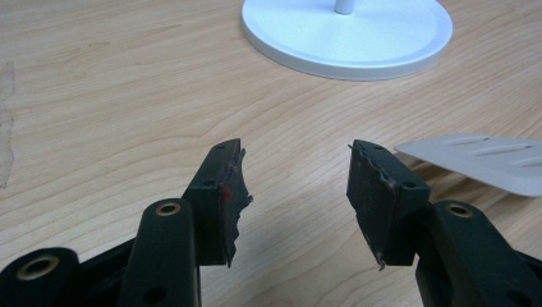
Input: How far are the surface at (166, 175) and the surface at (156, 45) from each other?
Output: Somewhere around 6.2 in.
Input: Hey, which is nearer the camera, the surface at (156, 45) or the surface at (214, 182)?
Output: The nearer one is the surface at (214, 182).
Input: What depth would a depth sensor at the camera report for the surface at (166, 175)?
Output: Roughly 6.8 in.
Input: In three-dimensional space, how far apart are the surface at (33, 206) and the surface at (207, 283)?
Output: It comes to 4.5 in.
Input: Depth-wise, how much farther is the surface at (33, 206) than the surface at (74, 279)?
Output: Depth difference is 4.1 in.
